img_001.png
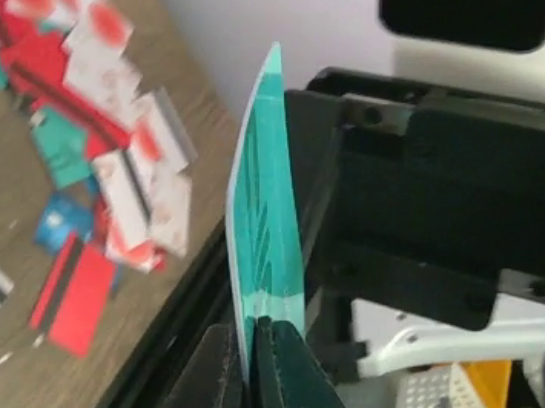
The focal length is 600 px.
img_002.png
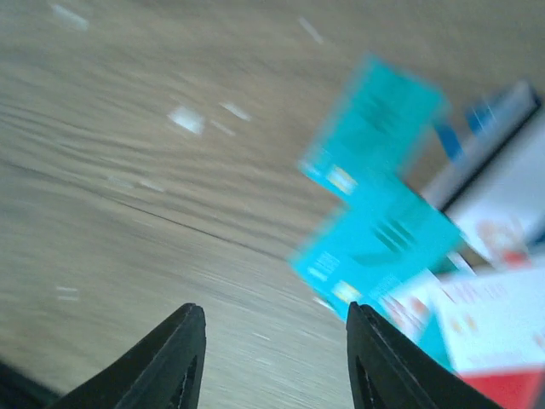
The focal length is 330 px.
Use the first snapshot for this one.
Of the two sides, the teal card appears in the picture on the left.
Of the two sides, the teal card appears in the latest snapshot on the right.
